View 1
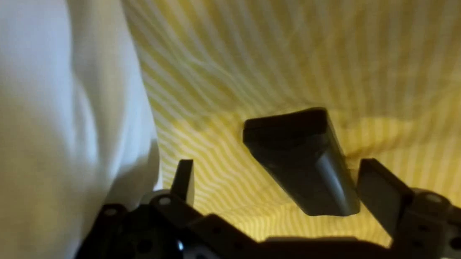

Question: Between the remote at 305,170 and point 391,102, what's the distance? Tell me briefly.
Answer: Approximately 69 millimetres.

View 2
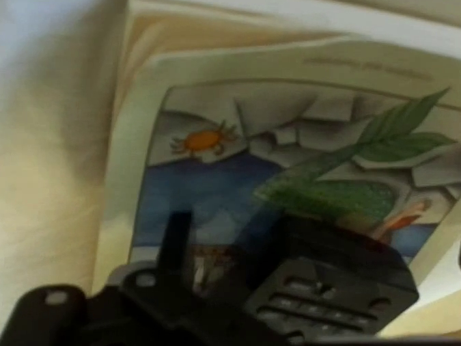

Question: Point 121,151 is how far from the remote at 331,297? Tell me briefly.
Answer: Approximately 83 millimetres.

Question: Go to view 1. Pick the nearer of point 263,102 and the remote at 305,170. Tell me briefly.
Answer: Point 263,102 is nearer the lens.

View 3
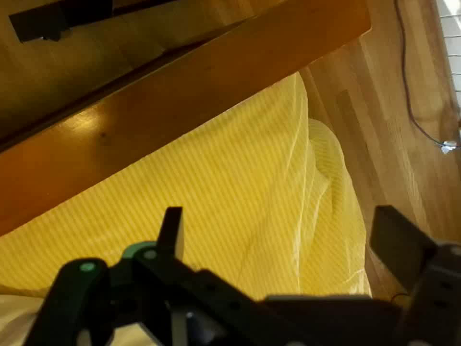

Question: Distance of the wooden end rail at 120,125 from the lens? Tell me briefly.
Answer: It's about 321 millimetres away.

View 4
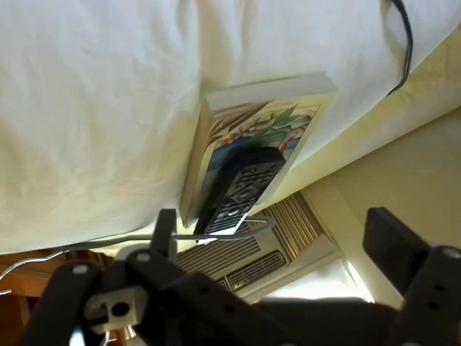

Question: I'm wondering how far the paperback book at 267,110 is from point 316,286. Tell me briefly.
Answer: Just about 1078 millimetres.

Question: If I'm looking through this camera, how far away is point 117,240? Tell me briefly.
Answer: It's about 433 millimetres away.

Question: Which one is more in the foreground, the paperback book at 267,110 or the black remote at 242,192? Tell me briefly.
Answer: It looks like the paperback book is nearer.

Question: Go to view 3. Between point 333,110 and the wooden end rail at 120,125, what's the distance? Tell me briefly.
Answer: About 1150 millimetres apart.

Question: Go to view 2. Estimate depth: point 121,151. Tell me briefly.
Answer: 127 millimetres or so.

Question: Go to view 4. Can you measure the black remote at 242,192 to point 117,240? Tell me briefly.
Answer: Just about 179 millimetres.

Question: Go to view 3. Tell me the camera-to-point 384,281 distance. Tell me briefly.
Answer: It's roughly 2234 millimetres from the lens.

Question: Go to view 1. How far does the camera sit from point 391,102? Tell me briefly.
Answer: 167 millimetres, roughly.

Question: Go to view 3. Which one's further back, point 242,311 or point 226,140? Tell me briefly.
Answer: Point 226,140 is deeper.

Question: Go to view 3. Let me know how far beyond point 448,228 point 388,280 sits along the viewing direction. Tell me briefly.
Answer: Point 388,280 sits 514 millimetres further back.

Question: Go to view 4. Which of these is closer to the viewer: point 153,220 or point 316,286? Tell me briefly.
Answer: That would be point 153,220.

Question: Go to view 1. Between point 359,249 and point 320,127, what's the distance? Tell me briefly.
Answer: That's roughly 95 millimetres.

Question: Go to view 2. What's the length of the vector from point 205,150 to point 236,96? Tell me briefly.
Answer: Close to 19 millimetres.

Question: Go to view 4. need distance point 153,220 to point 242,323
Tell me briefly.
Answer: It comes to 349 millimetres.

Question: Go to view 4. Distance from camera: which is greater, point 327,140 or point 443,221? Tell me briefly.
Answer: That's point 443,221.

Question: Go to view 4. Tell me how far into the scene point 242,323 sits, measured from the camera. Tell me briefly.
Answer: 78 millimetres from the camera.

